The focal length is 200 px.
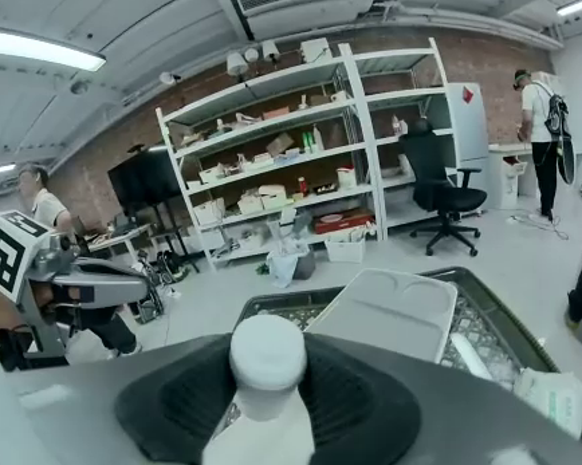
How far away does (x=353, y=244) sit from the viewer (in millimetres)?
1782

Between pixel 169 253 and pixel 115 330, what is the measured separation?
1306mm

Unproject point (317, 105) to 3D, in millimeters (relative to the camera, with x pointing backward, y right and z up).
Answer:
(-1713, 263, 1184)

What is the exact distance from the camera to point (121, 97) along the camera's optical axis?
6.656ft

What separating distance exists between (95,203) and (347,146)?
4122 millimetres

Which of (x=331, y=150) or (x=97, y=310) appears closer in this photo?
(x=97, y=310)

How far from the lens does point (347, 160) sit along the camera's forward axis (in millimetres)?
2358

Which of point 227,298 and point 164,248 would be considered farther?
point 164,248

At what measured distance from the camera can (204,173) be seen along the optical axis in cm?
198.6

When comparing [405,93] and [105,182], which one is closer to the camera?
[405,93]

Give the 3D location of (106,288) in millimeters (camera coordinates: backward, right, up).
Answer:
(-164, -199, -62)

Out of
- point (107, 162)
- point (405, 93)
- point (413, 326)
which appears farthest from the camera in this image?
point (107, 162)

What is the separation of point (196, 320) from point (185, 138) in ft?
6.177

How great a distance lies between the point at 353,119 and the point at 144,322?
122.20 inches

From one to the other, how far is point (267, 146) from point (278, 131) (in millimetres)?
309

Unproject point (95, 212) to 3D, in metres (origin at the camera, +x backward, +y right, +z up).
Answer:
(-2.714, -3.544, 0.390)

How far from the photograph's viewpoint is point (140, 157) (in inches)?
78.24

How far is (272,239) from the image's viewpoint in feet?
7.669

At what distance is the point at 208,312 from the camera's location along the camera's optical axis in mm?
1587

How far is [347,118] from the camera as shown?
2.178 metres

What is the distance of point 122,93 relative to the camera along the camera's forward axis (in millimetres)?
2028

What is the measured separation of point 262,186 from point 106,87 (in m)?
2.672

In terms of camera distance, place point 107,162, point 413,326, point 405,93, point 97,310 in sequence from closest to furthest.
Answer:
point 97,310
point 413,326
point 405,93
point 107,162
